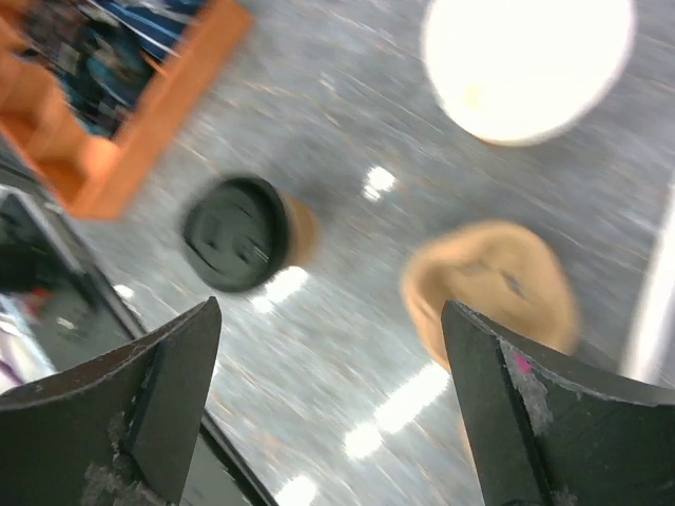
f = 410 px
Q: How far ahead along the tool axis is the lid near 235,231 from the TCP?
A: About 0.113 meters, forward only.
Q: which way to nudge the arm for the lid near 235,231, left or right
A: That's left.
